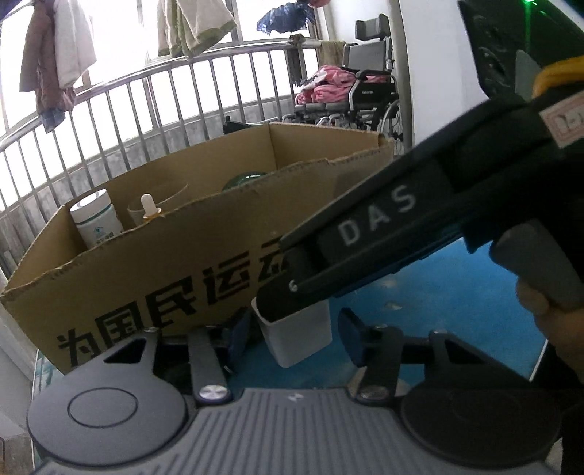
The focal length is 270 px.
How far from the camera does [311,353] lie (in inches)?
7.10

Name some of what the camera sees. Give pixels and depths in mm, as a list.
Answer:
- wheelchair [365, 99]: 1277 mm
- railing [146, 121]: 1524 mm
- cardboard box [190, 256]: 153 mm
- white plug adapter [298, 338]: 165 mm

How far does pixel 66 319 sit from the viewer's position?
12.3 centimetres

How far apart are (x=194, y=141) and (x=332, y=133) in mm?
1824

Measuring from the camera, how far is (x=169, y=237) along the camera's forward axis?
140mm

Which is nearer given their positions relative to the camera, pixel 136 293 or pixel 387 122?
pixel 136 293

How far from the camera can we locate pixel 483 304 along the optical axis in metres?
0.184

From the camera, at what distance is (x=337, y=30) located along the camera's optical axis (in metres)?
1.788

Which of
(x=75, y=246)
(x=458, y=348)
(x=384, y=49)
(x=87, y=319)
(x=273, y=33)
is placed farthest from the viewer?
(x=273, y=33)

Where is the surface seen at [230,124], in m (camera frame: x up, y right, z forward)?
(0.660, -0.340, 1.309)

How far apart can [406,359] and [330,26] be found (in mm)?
2665

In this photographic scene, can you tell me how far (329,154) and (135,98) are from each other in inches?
71.87

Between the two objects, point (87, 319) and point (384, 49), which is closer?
point (87, 319)

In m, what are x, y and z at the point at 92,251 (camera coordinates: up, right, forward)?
(-0.002, -0.111, 0.119)

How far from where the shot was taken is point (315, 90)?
131.2cm

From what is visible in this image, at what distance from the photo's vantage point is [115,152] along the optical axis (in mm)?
1505

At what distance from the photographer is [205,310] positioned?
0.179 metres

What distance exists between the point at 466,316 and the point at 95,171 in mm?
2097
